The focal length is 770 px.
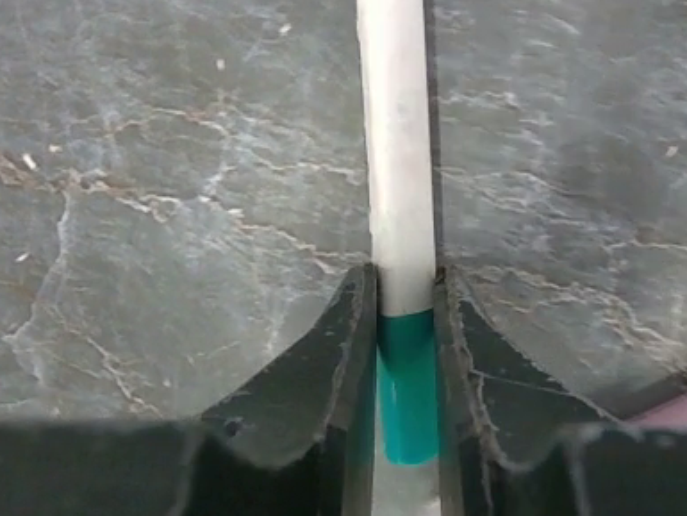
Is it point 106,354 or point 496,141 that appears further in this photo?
point 106,354

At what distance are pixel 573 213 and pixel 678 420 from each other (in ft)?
0.136

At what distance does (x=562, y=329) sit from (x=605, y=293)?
11 millimetres

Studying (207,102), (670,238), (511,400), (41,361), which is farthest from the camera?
(41,361)

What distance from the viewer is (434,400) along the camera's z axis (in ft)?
0.508

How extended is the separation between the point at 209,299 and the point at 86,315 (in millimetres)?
31

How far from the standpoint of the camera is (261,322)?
6.59 inches

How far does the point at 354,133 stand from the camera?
15.3 centimetres

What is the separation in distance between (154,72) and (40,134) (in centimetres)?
3.1

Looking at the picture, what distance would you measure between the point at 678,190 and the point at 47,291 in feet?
0.451

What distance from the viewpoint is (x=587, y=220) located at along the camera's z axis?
0.469ft

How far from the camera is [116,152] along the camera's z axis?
6.69 inches

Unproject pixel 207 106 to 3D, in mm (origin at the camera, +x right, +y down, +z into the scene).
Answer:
(-28, -32, 162)

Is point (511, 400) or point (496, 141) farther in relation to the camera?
point (496, 141)

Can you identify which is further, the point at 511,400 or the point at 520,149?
the point at 520,149

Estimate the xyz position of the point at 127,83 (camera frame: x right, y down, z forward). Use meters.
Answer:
(-0.045, -0.037, 0.166)

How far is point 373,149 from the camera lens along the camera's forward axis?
0.147 m

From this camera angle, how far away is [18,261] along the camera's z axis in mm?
183

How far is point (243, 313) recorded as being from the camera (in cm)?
16.8

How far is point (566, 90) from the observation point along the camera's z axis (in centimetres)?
13.9

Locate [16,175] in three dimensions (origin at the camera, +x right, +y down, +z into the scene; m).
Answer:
(-0.072, -0.019, 0.178)

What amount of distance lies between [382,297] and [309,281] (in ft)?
0.060

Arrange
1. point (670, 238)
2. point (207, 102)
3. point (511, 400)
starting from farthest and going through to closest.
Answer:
point (207, 102) → point (670, 238) → point (511, 400)
